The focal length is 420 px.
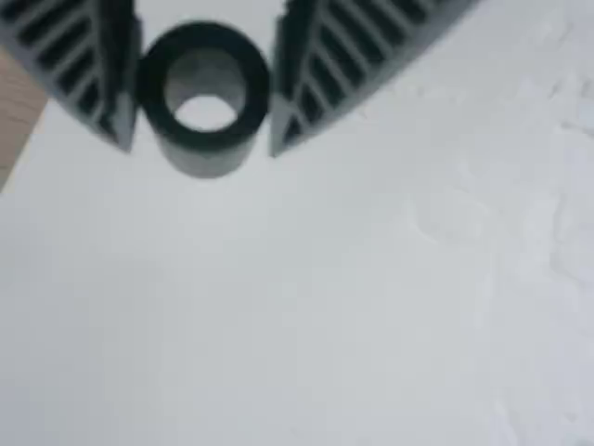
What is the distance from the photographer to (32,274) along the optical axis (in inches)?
7.82

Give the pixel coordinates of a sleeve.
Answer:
[203,93]

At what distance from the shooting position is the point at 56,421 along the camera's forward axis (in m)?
0.21

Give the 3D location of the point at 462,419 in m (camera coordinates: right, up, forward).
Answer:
(0.096, -0.114, 0.237)

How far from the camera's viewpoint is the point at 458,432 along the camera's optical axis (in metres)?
0.24

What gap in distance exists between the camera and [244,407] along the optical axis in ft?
0.73

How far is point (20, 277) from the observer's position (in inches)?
7.81

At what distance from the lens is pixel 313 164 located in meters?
0.20

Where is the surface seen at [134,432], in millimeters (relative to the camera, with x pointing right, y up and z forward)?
(-82, -112, 220)

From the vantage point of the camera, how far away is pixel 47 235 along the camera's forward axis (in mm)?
196

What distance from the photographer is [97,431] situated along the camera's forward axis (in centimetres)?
21.8
